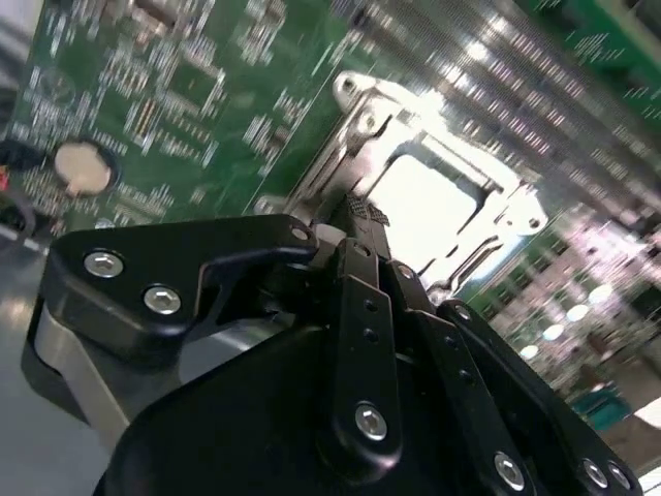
Prompt: Any idea how far point [132, 302] is from point [275, 175], in cm? Round it. Tell me briefly.
Response: I'd say 10 centimetres.

Prompt: Depth order question: does the cpu cover at [356, 119] come after point [132, 302] going away from the camera?
Response: yes

Prompt: Compute the depth of point [263, 238] in camera coordinates. Report lengths in cm. Round it. Tell me briefly.
Response: It's roughly 10 centimetres from the lens.

Prompt: Distance between the cpu cover at [356, 119] and point [581, 131] please
Report lengths in cm. Round it. Tell me briefly.
Response: They're about 8 centimetres apart.

Prompt: Say whether point [581, 131] is located less than 20 centimetres from the camera that shot this.
Response: yes

